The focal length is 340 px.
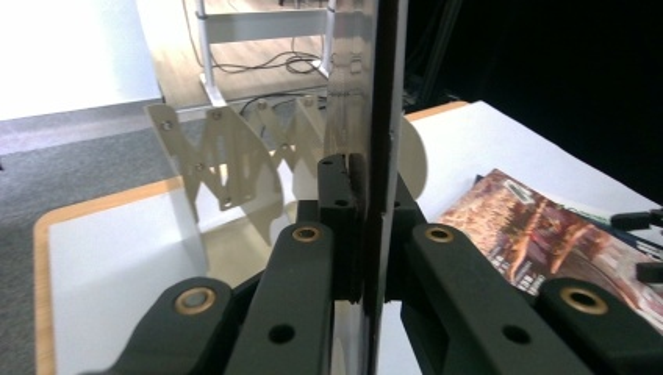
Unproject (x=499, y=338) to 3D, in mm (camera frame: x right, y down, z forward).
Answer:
(24, 22, 48)

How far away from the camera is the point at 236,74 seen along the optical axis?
2098mm

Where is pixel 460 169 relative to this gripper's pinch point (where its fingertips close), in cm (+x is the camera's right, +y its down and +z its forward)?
(19.8, -3.0, 43.1)

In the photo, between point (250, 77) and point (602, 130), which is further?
point (250, 77)

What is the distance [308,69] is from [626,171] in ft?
5.779

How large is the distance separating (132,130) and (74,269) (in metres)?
1.434

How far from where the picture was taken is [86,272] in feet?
1.144

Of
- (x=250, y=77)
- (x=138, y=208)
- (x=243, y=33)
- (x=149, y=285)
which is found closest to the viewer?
(x=149, y=285)

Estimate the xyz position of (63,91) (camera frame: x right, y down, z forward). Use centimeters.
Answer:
(-112.4, -40.3, 141.3)

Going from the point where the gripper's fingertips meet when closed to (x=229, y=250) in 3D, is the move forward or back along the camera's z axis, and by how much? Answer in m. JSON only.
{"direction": "forward", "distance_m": 0.269}

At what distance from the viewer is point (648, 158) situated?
43.33 inches

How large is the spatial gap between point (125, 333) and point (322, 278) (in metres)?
0.331

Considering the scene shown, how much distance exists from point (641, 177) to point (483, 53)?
80.6cm

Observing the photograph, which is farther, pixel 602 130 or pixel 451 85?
pixel 451 85

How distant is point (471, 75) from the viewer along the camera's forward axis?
1.674 metres

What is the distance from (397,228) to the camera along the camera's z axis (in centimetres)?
8.3

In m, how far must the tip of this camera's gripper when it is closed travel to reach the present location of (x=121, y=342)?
0.309

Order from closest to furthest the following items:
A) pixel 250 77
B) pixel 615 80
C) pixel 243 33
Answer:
pixel 615 80, pixel 243 33, pixel 250 77

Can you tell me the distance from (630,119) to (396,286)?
143.1cm

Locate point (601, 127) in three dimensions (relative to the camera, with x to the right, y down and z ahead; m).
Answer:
(0.958, -0.212, 1.192)

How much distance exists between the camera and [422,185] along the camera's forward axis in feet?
0.972

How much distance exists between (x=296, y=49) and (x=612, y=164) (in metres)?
2.016

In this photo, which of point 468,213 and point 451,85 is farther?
point 451,85

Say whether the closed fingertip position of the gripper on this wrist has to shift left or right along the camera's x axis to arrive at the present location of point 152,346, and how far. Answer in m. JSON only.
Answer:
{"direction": "left", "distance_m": 0.036}

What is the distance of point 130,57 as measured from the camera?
1466 mm

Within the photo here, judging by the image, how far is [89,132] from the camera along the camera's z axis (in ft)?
4.937

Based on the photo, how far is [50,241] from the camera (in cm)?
37.1
